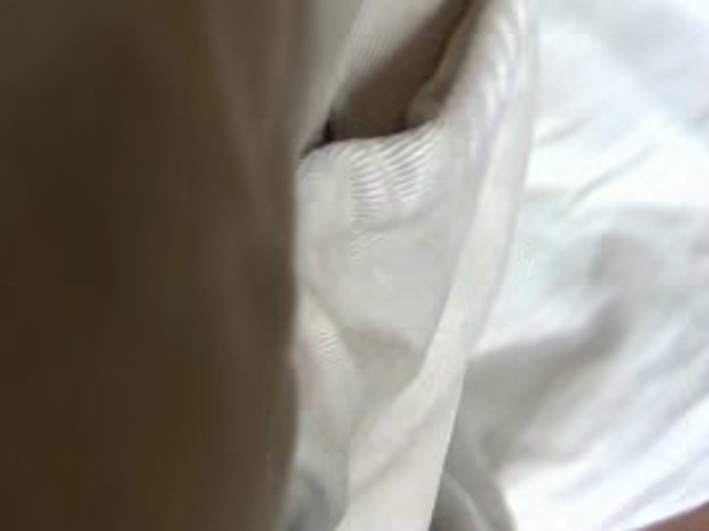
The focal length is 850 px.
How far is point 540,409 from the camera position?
0.309m

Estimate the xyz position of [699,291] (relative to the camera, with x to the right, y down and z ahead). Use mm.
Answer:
(121, 9, 334)

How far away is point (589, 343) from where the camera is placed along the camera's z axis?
315mm

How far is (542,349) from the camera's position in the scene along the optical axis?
12.12 inches

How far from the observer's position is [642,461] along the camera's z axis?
33.6 centimetres

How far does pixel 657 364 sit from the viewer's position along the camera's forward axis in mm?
329

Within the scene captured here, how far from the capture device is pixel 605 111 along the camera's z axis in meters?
0.294

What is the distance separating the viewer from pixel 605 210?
30.6 centimetres

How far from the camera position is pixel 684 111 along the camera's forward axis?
12.19 inches

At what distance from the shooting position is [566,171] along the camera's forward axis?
293 mm
